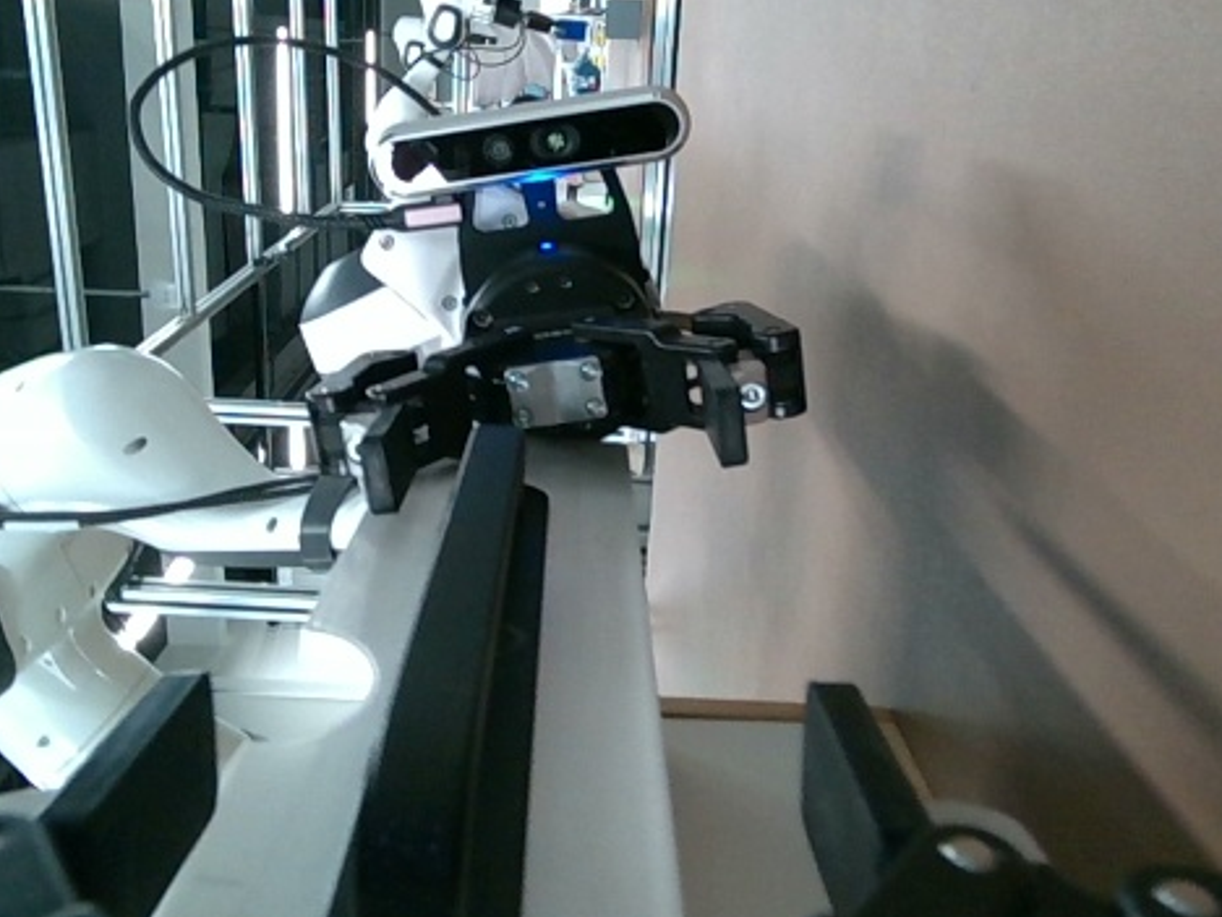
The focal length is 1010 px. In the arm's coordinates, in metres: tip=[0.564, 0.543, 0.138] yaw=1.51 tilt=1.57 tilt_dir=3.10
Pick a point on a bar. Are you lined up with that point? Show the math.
Bar: at (458, 722)
Spot straight below the gripper: (517, 701)
Error right in the picture ≈ 0.000 m
Error up in the picture ≈ -0.007 m
Picture right, in the arm's axes = (cos(yaw), sin(yaw)) = (cos(1.51), sin(1.51)) = (0.061, 0.998)
Picture up, in the arm's axes = (-sin(yaw), cos(yaw)) = (-0.998, 0.061)
Move = error right * picture right + error up * picture up = 0.000 * (0.061, 0.998) + (-0.007) * (-0.998, 0.061) = (0.007, 0.000) m
Target = tip + move = (0.564, 0.543) + (0.007, 0.000) = (0.571, 0.543) m
Length of the move = sqrt(0.007^2 + 0.000^2) = 0.007 m
Lined up (within 0.02 m)? 0.007 < 0.02, so yes
